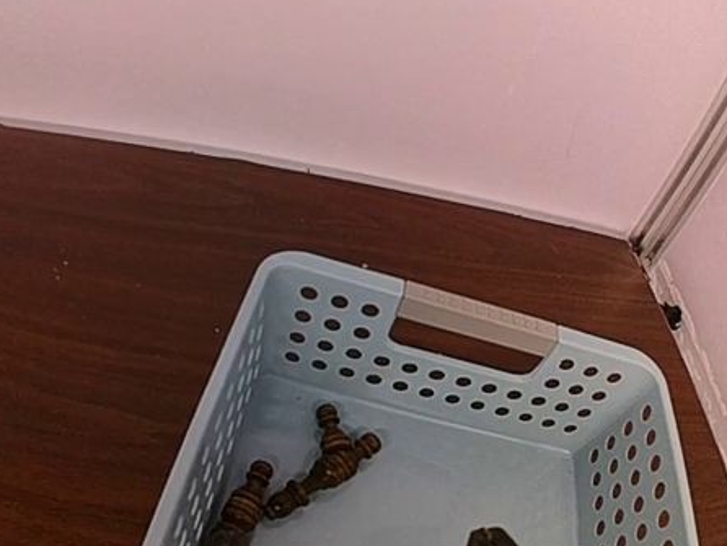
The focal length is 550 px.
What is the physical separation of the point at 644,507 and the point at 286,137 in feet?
1.258

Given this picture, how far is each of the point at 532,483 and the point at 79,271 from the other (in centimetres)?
29.6

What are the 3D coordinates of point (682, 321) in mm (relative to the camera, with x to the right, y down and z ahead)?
(318, 50, 489)

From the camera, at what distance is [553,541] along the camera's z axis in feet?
0.855

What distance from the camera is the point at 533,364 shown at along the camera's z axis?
0.279 m

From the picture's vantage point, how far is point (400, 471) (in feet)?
0.896

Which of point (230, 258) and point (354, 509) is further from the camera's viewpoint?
point (230, 258)

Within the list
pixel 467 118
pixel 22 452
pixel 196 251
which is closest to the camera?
pixel 22 452

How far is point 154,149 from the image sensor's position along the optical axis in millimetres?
416

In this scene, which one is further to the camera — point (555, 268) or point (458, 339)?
point (555, 268)

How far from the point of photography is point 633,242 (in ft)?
1.779

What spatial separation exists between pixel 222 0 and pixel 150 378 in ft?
0.919

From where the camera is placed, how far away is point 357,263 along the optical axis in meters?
0.382

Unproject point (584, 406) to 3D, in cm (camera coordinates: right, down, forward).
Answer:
(12.0, 7.3, 27.9)

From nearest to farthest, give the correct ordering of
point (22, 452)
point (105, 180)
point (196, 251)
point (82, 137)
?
point (22, 452), point (196, 251), point (105, 180), point (82, 137)

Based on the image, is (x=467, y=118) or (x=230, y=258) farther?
(x=467, y=118)

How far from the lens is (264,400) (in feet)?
0.927

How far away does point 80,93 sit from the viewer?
1.370 feet

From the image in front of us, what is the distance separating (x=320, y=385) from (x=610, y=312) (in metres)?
0.256

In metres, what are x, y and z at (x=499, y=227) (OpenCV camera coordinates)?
(0.115, -0.038, 0.459)

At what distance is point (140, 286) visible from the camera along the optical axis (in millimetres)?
319

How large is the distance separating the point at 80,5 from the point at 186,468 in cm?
37.8

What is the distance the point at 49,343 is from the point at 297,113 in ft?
0.891
